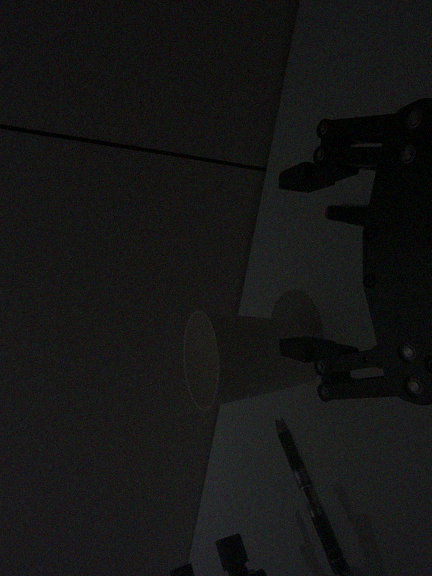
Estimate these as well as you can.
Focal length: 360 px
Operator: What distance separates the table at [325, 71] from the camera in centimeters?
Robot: About 33.6 cm
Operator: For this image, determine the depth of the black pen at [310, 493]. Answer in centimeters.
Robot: About 33.9 cm
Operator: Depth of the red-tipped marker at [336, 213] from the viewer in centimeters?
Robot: About 29.8 cm
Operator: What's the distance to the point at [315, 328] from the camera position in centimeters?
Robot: About 34.3 cm
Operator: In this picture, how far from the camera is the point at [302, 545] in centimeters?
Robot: About 35.5 cm
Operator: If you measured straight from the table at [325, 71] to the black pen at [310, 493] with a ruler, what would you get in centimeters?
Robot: About 40.7 cm
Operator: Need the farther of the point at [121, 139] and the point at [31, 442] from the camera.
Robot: The point at [31, 442]
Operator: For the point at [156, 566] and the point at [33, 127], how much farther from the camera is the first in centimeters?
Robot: About 30.9 cm
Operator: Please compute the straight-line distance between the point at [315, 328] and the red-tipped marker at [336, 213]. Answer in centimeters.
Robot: About 11.1 cm
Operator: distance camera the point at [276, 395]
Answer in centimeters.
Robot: About 40.2 cm
